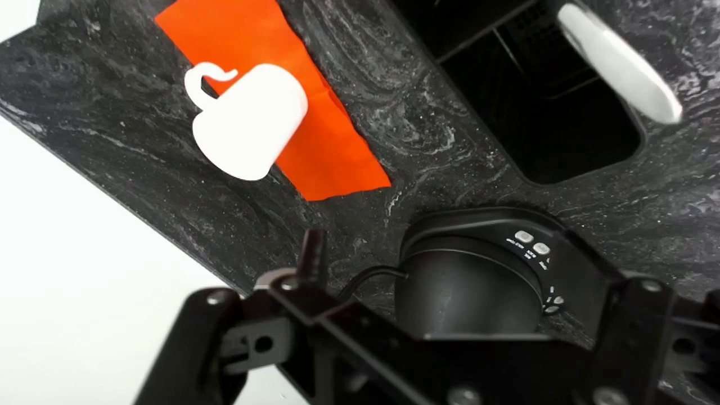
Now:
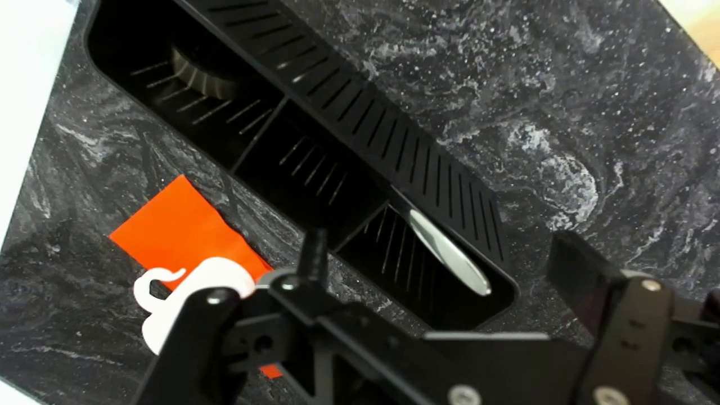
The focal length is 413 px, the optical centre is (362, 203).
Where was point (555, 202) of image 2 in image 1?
[692, 58]
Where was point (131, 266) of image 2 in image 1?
[177, 61]
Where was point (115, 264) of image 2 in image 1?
[159, 54]
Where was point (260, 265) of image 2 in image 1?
[318, 82]
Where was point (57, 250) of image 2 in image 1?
[97, 28]
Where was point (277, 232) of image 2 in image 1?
[343, 44]
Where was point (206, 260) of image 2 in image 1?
[259, 66]
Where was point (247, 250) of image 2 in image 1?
[307, 61]
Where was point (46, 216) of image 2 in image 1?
out of view
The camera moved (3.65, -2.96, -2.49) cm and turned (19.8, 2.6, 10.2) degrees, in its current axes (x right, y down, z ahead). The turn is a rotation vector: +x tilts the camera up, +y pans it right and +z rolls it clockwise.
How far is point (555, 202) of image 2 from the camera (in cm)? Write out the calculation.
Same point in image 1: (692, 58)
Lens distortion: small
With the camera's turn undone = (692, 58) rotated by (-19.8, -2.6, -10.2) degrees = (624, 160)
Shift in x = 624 − 555 = 69 px
Pixels from centre = 624 − 362 = 262 px
Depth = (focal length × move right − pixels from centre × move ahead) ÷ shift = (413 × 3.65 − 262 × (-2.49)) ÷ 69 = (1507.45 − (-652.38)) ÷ 69 = 2159.83 ÷ 69 = 31.3 cm
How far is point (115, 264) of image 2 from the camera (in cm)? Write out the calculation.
Same point in image 1: (159, 54)
Lens distortion: small
With the camera's turn undone = (159, 54) rotated by (-19.8, -2.6, -10.2) degrees = (135, 239)
Shift in y = 239 − 264 = -25 px
Pixels from centre = 239 − 203 = 36 px
Depth = (focal length × move down − pixels from centre × move ahead) ÷ shift = (413 × (-2.96) − 36 × (-2.49)) ÷ (-25) = (-1222.48 − (-89.64)) ÷ (-25) = -1132.84 ÷ (-25) = 45.3 cm
